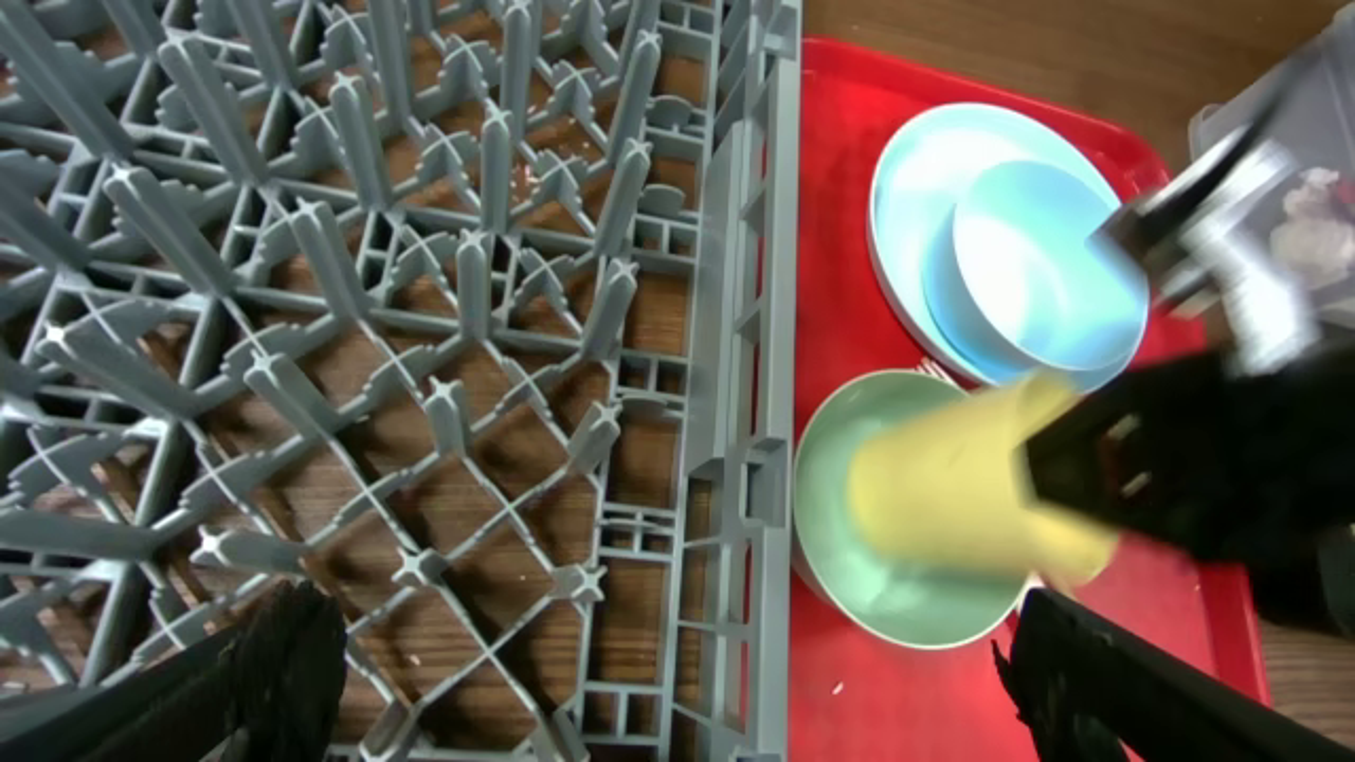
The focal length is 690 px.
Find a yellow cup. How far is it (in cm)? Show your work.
Location: (947, 509)
Opposite edges: (950, 404), (998, 573)
Size in pixels = sqrt((998 - 950)^2 + (573 - 404)^2) = 176 px
Real size ≈ 7.2 cm
Distance from the camera = focal length * real size / size in pixels = 690 * 7.2 / 176 = 28.2 cm
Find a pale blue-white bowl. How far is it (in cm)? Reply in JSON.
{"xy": [1038, 293], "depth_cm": 40.3}
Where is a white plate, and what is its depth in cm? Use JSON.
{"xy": [966, 136], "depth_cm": 41.4}
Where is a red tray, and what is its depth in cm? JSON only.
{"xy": [892, 701], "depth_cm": 31.3}
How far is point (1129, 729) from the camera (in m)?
0.071
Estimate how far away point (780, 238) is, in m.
0.252
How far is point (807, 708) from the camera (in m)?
0.302
